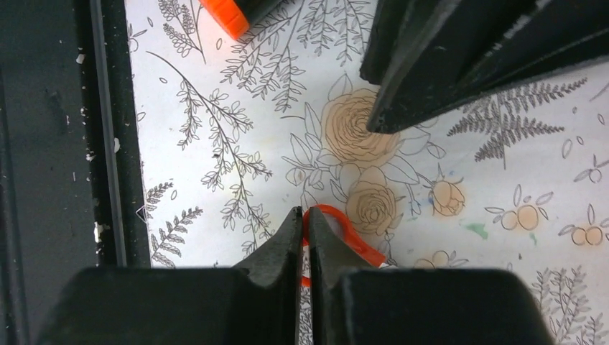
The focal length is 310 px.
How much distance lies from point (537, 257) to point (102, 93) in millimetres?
241

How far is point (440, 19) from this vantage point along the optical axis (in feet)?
0.256

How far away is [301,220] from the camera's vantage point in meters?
0.126

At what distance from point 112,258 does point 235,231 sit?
65mm

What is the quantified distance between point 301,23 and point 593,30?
0.116 m

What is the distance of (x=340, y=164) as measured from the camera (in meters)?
0.159

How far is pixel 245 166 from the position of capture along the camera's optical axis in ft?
0.519

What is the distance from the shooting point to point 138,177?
0.158m

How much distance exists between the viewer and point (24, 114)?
155mm

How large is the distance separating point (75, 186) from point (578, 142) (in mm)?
261

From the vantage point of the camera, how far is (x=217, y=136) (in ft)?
0.517

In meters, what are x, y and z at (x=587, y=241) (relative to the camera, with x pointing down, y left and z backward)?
(0.034, -0.148, -0.162)

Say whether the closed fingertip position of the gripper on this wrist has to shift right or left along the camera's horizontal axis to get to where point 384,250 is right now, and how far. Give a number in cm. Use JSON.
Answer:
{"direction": "right", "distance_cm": 4.1}

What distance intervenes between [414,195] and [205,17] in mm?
140

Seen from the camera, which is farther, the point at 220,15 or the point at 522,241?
the point at 522,241

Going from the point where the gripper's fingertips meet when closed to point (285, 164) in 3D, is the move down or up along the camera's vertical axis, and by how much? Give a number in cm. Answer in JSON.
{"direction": "up", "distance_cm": 2.4}

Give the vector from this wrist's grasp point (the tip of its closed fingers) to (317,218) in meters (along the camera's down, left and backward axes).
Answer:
(-0.001, -0.005, 0.024)

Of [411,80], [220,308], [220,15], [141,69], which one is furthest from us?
[141,69]

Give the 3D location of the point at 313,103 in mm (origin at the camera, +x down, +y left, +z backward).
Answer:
(-37, -3, -158)

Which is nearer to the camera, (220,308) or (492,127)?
(220,308)

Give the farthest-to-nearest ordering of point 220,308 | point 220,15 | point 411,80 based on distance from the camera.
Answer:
point 220,15, point 411,80, point 220,308

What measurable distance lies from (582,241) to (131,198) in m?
0.236

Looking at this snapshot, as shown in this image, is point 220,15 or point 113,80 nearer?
point 220,15

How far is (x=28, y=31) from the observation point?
0.154 m

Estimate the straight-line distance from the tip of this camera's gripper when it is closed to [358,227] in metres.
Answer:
0.030

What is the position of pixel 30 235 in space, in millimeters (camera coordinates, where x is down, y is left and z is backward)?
(30, 140, -155)

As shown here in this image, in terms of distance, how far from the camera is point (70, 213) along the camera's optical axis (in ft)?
0.511
